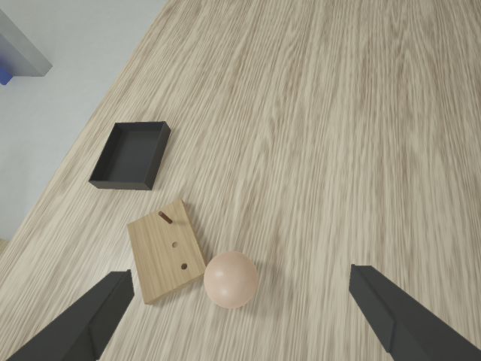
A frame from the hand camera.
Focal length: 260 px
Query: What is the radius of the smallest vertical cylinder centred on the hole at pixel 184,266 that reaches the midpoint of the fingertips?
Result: 5.4 inches
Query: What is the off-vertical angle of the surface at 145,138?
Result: 90 degrees
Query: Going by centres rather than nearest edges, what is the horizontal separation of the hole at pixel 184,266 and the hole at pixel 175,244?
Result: 1.4 inches
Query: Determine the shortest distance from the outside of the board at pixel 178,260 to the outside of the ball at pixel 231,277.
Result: 0.3 inches
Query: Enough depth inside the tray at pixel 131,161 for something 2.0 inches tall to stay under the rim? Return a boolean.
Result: False
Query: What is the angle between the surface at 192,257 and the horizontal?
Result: 0 degrees
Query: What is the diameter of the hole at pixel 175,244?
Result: 0.3 inches
